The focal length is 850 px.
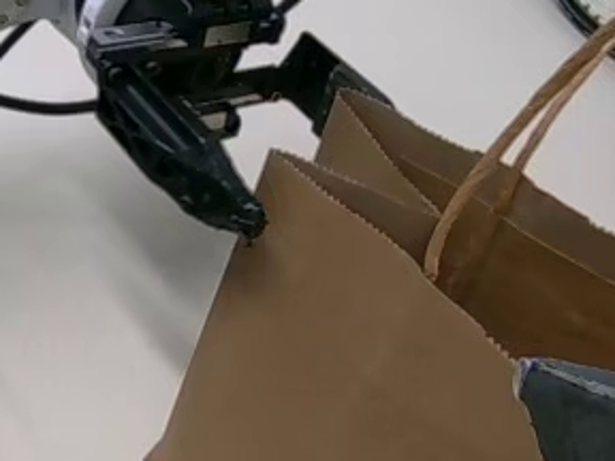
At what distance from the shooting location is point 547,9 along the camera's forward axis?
2.347 feet

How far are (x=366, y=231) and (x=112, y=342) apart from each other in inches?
7.45

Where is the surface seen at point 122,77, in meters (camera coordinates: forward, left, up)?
(0.292, 0.064, 0.053)

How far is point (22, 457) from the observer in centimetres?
32.0

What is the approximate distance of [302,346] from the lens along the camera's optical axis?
24.7 cm

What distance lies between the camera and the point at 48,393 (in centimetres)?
34.6

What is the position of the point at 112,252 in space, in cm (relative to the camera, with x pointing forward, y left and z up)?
(41.2, 9.7, -1.1)

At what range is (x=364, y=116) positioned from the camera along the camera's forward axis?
26.5 centimetres

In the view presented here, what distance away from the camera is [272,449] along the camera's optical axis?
27.0cm

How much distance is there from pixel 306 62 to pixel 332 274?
148 mm

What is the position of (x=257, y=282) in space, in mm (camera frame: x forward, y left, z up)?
(254, 15, -16)

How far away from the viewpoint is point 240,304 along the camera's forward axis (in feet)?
0.858

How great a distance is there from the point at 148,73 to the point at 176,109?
29mm

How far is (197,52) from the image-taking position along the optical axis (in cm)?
30.9

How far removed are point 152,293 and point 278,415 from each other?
0.153m

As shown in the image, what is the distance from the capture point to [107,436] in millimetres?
338
